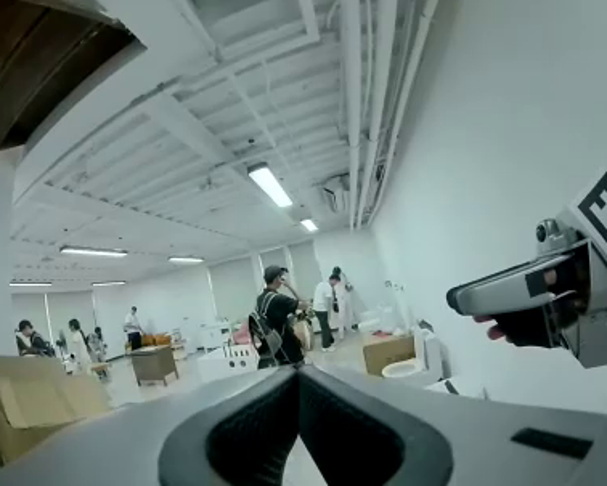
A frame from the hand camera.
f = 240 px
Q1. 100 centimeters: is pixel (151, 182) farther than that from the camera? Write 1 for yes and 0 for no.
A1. 1

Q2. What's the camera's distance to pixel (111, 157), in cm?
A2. 168.4

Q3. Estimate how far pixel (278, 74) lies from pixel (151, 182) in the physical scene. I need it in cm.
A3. 174.8

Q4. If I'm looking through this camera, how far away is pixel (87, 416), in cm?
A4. 70.2

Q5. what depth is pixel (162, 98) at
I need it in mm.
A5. 1225

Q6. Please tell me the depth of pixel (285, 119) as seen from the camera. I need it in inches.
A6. 74.5

